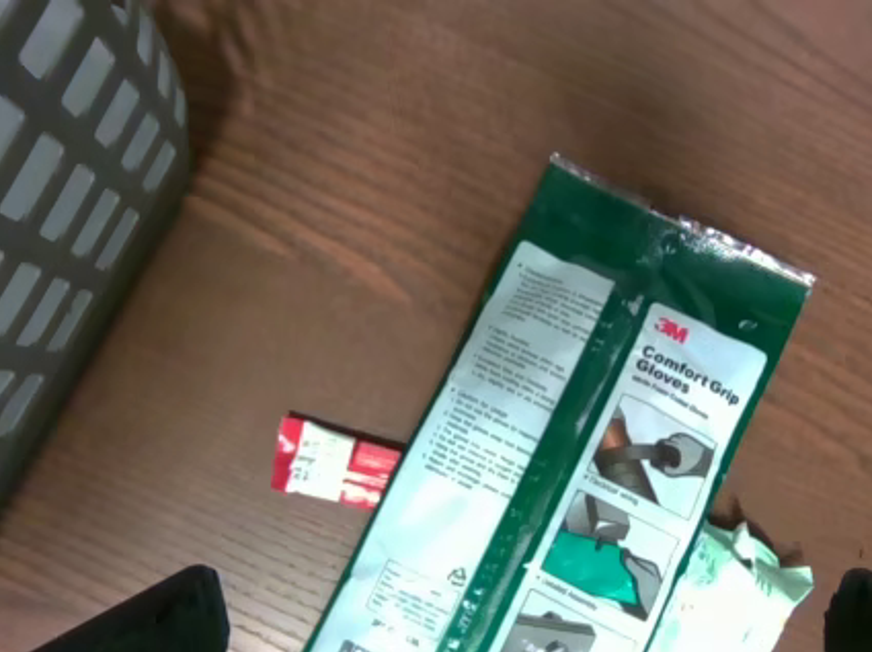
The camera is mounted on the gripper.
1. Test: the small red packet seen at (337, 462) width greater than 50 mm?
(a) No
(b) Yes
(a) No
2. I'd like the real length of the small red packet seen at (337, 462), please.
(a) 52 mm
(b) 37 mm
(a) 52 mm
